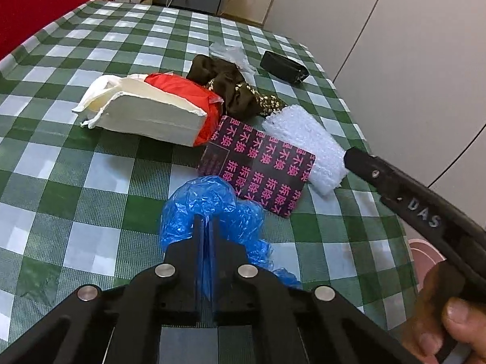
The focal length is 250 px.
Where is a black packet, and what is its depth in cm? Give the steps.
Pixel: (257, 169)
Edges: (206, 143), (303, 188)
Size in pixels = sqrt((303 - 206)^2 + (188 - 143)^2) = 107 px
True size ≈ 7.7 cm
Distance = focal length * true size / size in pixels = 250 * 7.7 / 107 = 18.0 cm
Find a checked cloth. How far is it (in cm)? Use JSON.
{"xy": [46, 179], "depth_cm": 14.8}
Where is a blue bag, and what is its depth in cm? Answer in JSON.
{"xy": [212, 211], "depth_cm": 12.3}
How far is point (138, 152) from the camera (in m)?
0.18
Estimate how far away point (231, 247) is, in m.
0.10
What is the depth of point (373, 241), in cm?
18.3
